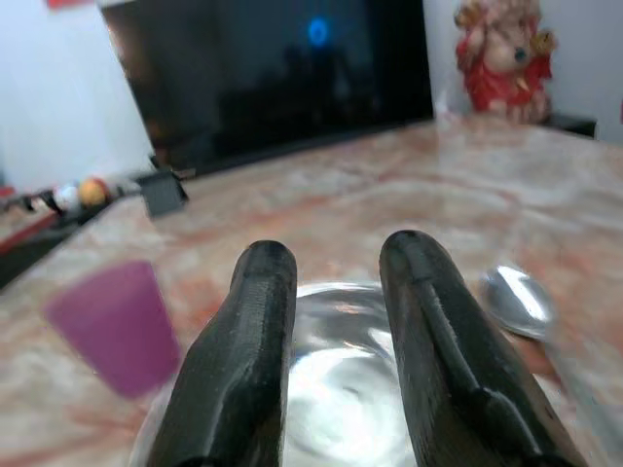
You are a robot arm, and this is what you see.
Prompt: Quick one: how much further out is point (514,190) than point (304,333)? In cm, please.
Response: Approximately 20.2 centimetres.

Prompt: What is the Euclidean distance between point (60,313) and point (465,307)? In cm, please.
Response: Approximately 27.2 centimetres.

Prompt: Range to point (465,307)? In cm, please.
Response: Approximately 6.9 centimetres.

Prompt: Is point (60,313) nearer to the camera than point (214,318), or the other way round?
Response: Point (214,318).

